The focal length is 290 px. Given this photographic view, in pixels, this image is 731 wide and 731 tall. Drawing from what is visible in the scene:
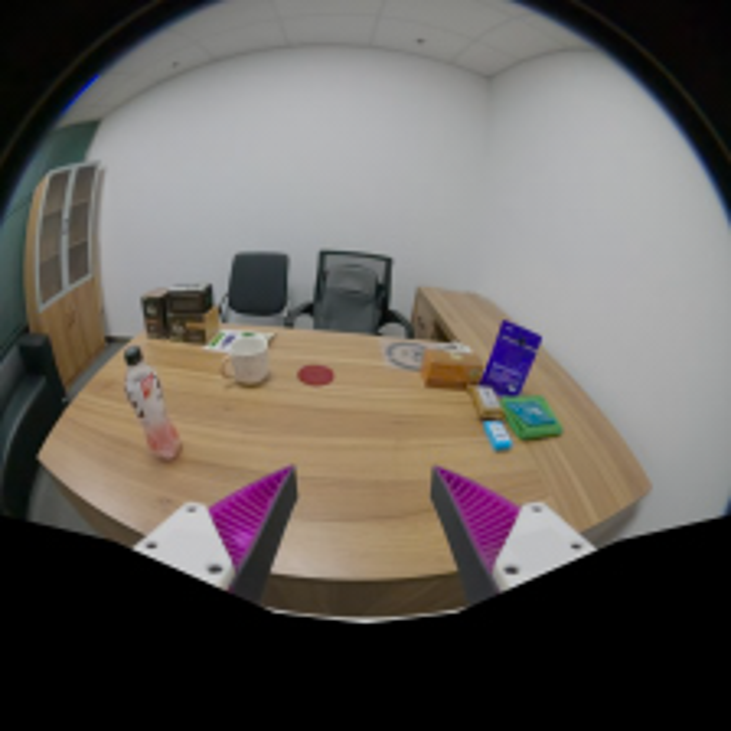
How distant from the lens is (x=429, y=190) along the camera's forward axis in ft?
5.306

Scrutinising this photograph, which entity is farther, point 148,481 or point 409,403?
point 409,403

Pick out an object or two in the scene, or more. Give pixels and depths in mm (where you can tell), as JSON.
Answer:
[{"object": "purple card", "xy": [517, 357], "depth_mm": 679}, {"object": "red coaster-like disc", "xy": [318, 376], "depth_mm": 691}, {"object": "long wooden table", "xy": [344, 458], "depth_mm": 485}, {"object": "white teapot-like vessel", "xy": [246, 357], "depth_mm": 572}, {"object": "wooden box", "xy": [448, 367], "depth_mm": 688}, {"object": "cabinet", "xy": [70, 269]}]

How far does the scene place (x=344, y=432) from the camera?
0.544 m

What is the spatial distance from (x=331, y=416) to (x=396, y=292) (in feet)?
5.103

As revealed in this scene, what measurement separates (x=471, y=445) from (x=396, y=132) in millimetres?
1885

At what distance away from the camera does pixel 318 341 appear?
0.859 metres

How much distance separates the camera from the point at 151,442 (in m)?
0.365

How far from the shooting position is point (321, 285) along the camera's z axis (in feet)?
4.841

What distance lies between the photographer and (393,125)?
135.9cm

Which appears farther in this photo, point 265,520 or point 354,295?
point 354,295

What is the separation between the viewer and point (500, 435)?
0.548 meters

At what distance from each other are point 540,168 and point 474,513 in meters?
1.605

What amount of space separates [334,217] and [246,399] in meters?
1.514

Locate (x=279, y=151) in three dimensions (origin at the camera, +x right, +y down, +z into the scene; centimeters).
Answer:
(-56.5, -138.2, 139.8)

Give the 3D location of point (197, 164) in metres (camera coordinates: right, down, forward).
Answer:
(-1.182, -1.400, 1.334)

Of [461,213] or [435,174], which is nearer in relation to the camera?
[435,174]

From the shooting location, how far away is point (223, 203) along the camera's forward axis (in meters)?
1.534
